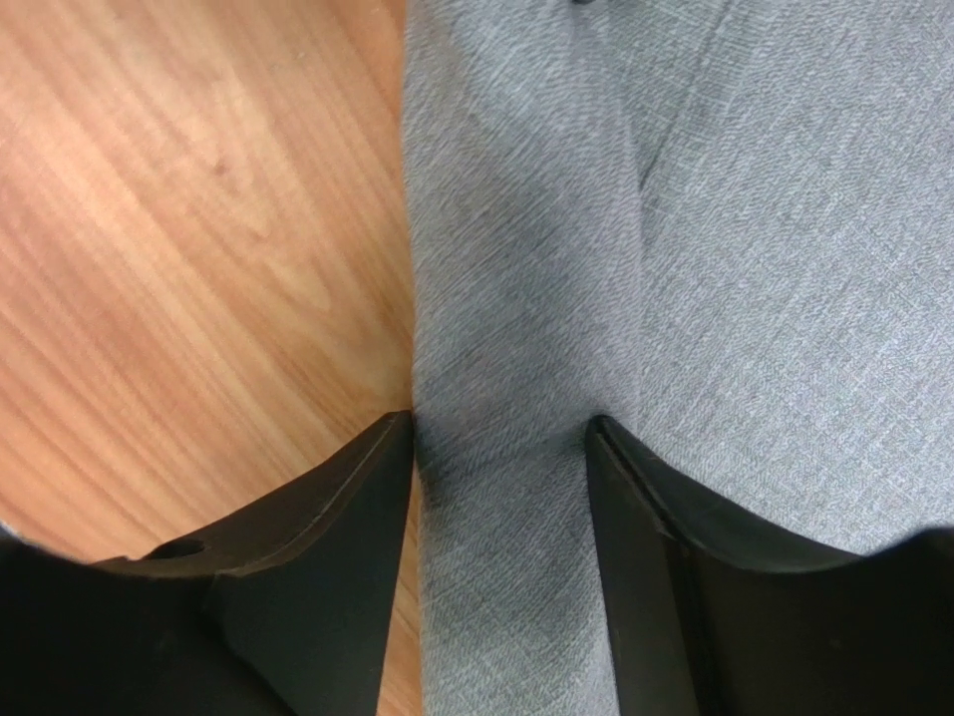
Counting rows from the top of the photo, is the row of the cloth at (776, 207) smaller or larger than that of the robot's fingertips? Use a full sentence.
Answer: The row number is smaller for the cloth at (776, 207).
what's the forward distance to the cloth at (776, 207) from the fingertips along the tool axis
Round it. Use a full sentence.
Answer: Ignoring sideways offset, the cloth at (776, 207) is ahead of the fingertips along the gripper's axis by 5 cm.
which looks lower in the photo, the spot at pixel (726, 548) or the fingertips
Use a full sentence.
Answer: In the photo, the spot at pixel (726, 548) appears lower than the fingertips.
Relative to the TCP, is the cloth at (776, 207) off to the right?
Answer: yes
